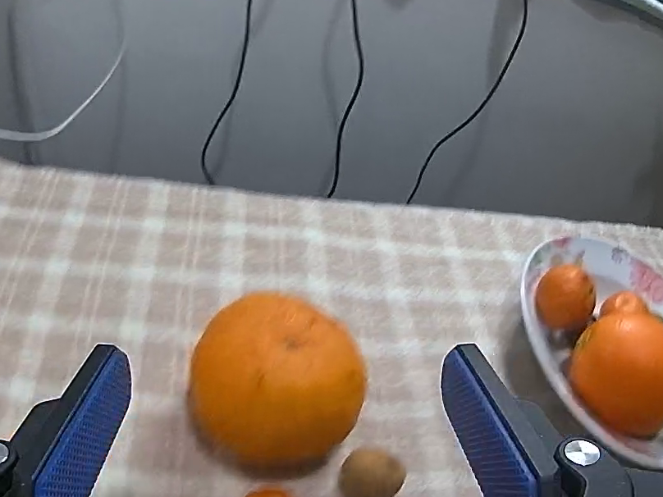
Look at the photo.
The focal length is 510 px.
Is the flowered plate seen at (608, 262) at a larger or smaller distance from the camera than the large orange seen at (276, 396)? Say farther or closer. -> farther
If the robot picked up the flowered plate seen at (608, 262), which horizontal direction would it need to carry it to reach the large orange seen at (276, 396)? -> left
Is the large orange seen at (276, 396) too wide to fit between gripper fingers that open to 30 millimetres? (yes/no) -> Yes.
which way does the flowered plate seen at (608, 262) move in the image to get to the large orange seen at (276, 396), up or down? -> down
